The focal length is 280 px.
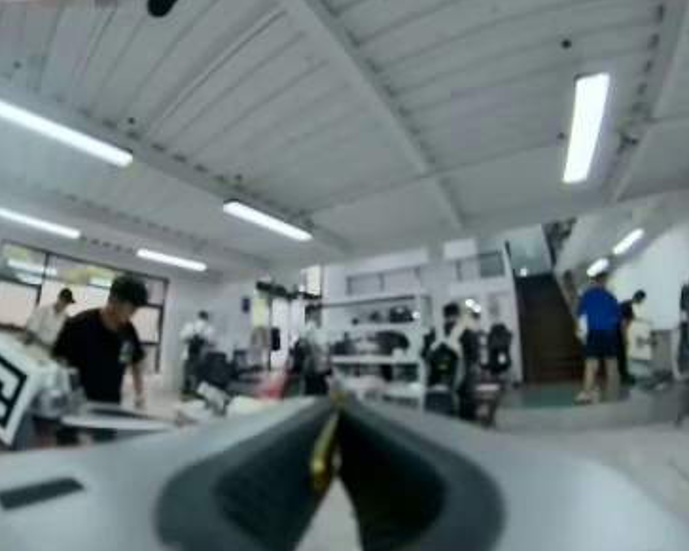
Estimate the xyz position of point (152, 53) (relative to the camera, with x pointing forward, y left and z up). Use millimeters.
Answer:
(1310, 1241, 1422)

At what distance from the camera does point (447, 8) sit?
1.157m

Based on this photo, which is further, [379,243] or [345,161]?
[379,243]

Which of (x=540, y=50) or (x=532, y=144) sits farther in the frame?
(x=532, y=144)

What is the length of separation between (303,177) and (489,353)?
4266 millimetres

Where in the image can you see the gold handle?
[322, 451]

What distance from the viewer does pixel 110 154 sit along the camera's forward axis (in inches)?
66.74

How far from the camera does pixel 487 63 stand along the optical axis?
1494 mm

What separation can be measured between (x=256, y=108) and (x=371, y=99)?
0.931 metres

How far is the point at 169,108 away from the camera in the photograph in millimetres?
1786

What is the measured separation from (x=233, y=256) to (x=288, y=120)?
3638 mm

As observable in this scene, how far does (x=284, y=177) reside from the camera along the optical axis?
2.906m

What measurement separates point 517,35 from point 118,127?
3.119 meters

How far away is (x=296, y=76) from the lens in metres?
1.657

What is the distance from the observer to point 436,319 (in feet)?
12.980

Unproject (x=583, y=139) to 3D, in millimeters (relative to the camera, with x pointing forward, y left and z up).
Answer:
(1498, -1664, 918)

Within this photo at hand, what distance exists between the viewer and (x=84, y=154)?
6.952ft

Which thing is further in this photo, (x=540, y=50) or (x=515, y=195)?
(x=515, y=195)
